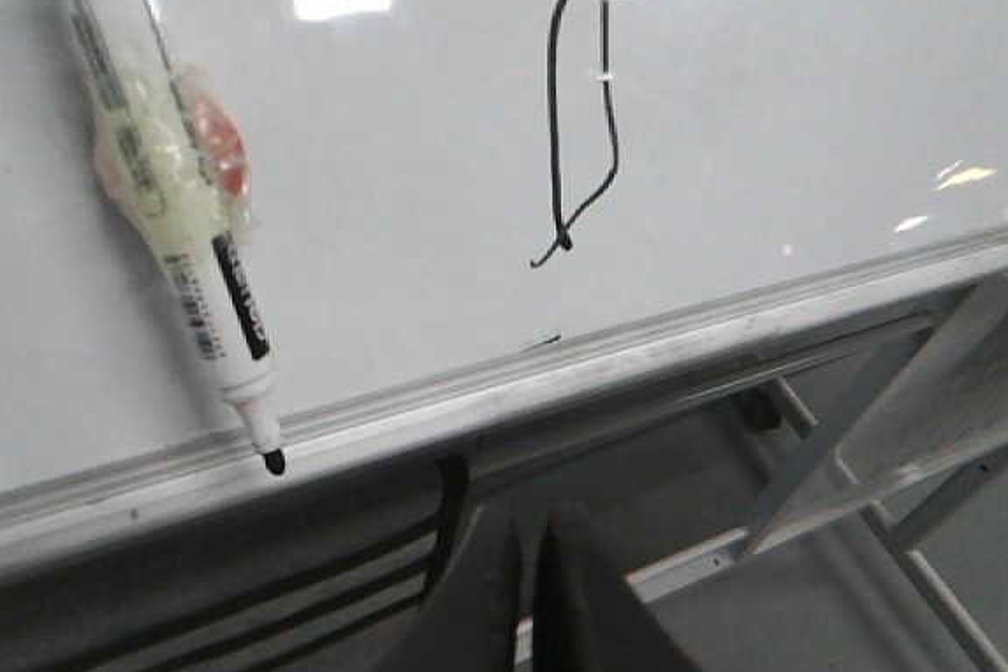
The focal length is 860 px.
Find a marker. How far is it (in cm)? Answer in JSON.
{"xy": [168, 145], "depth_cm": 17.4}
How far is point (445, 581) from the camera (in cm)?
9.1
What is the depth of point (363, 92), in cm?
21.3
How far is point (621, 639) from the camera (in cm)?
8.1
